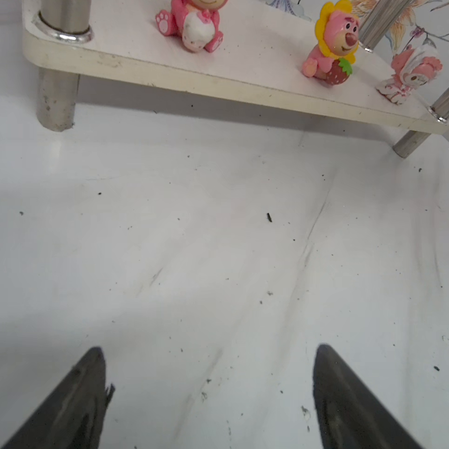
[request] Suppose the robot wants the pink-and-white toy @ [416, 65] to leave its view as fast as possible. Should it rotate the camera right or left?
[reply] left
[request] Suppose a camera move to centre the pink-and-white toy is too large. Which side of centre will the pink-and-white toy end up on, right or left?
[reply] left
